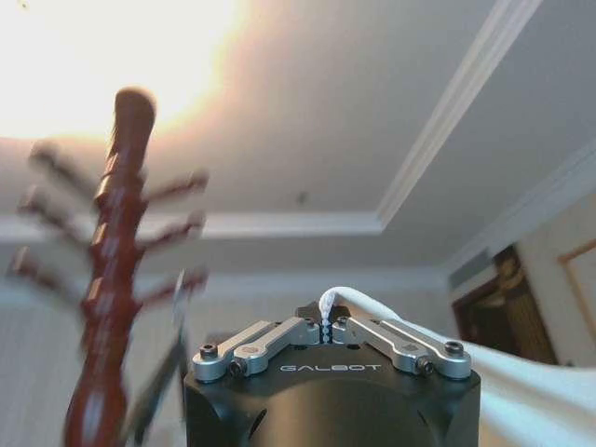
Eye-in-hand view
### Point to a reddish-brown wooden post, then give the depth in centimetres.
[113, 280], 58 cm

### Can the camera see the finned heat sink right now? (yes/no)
No.

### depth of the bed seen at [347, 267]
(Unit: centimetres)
Not found.

